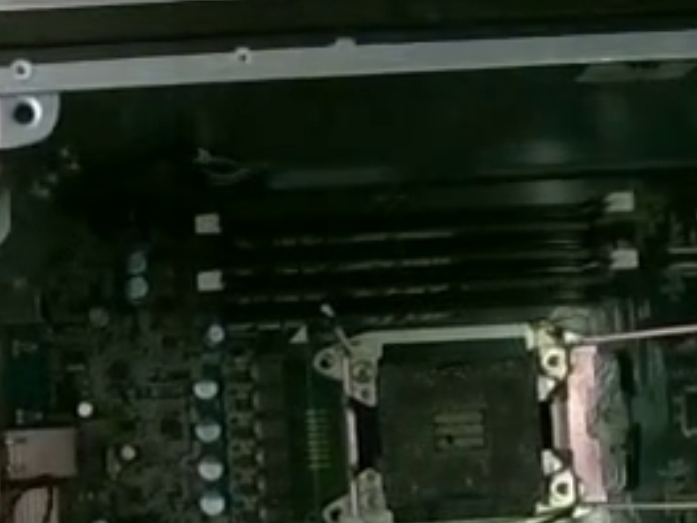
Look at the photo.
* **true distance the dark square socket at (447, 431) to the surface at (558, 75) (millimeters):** 161
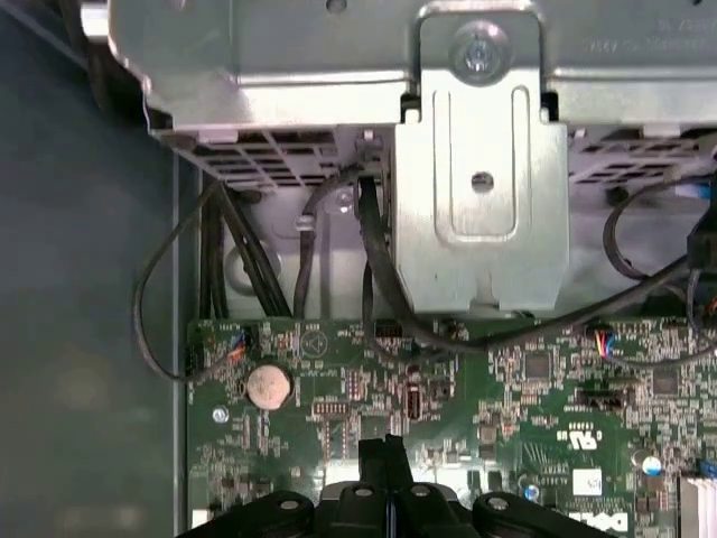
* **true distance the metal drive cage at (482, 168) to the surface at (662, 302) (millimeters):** 146
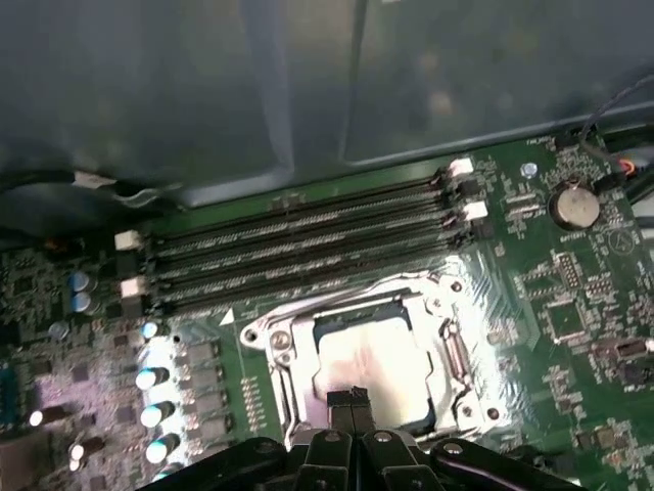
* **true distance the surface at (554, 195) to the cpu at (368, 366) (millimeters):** 120
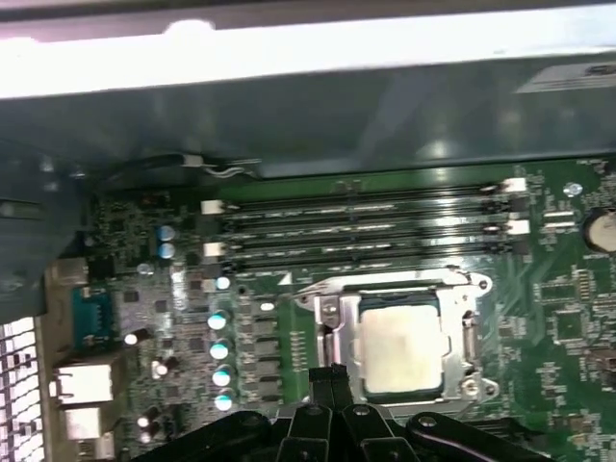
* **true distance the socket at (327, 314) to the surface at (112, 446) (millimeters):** 124
